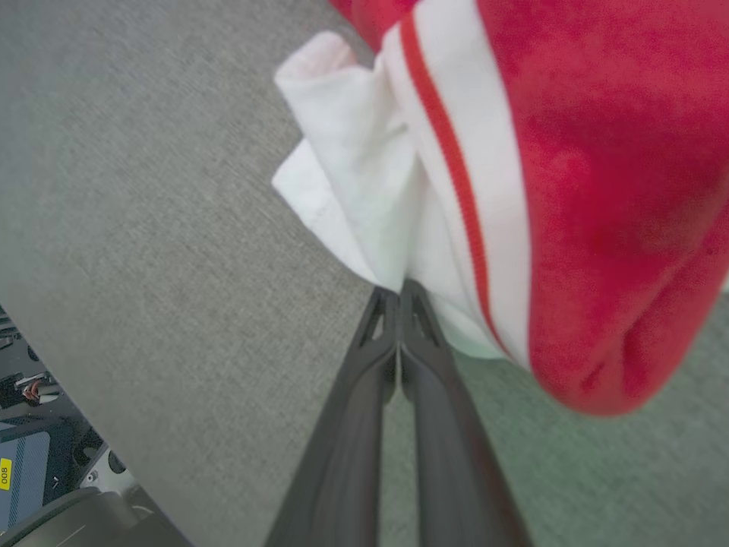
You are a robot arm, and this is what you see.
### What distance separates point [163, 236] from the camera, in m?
0.127

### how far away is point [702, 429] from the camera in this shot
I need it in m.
0.079

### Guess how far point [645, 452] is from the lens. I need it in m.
0.083

